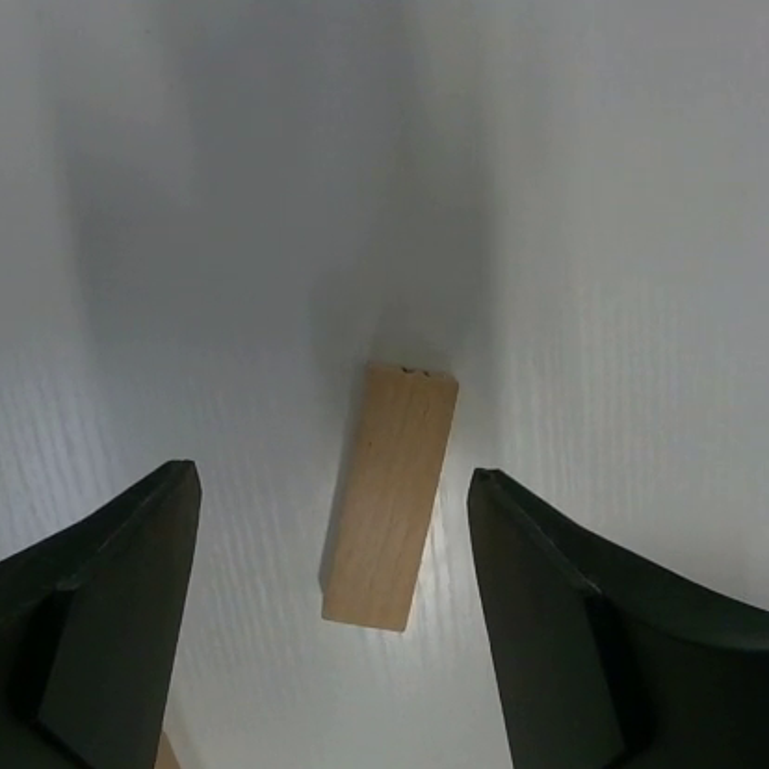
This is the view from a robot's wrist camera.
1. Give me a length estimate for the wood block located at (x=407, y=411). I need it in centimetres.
8 cm
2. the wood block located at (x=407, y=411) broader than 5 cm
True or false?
false
